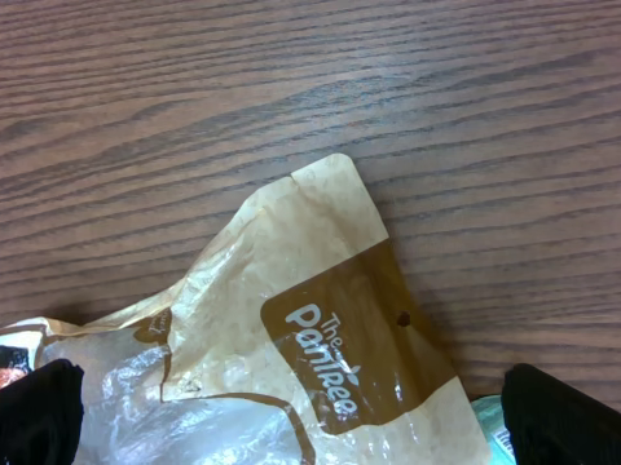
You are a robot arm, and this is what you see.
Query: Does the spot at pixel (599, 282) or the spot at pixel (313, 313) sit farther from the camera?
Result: the spot at pixel (599, 282)
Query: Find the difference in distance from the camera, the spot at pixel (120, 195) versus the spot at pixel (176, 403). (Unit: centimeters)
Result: 3.6 cm
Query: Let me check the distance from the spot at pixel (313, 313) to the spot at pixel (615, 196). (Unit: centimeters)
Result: 14.5 cm
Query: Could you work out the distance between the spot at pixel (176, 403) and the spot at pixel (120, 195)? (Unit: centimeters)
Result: 10.5 cm
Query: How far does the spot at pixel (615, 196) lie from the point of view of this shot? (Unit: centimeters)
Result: 18.8 cm
